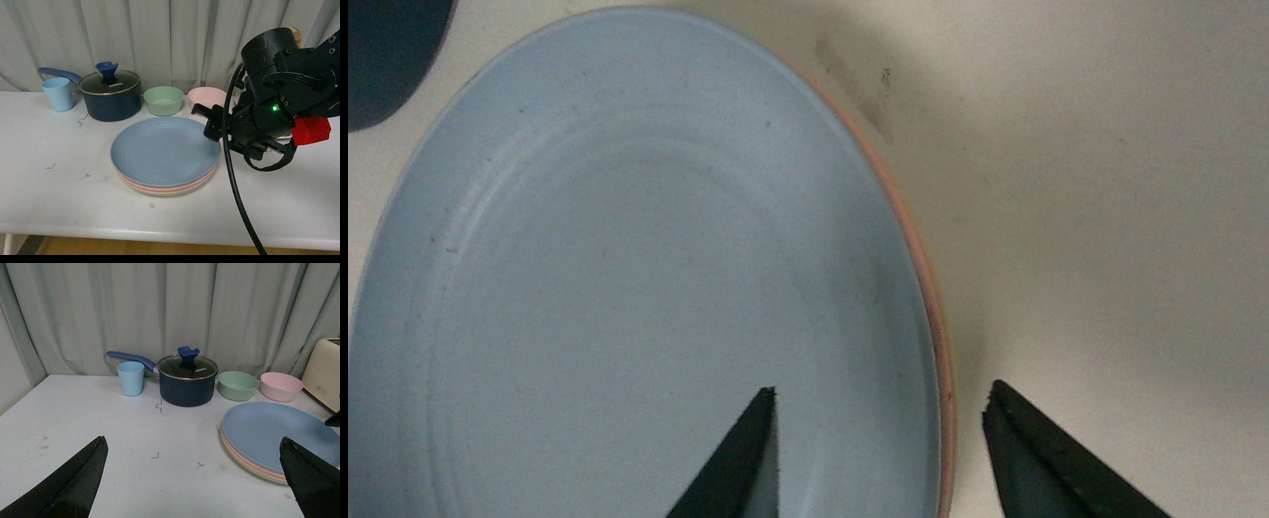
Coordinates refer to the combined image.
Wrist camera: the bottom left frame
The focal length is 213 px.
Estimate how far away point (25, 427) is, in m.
0.499
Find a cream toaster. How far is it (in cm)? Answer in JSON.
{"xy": [327, 372], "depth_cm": 57.6}
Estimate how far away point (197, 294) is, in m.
0.557
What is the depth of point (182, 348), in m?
0.582
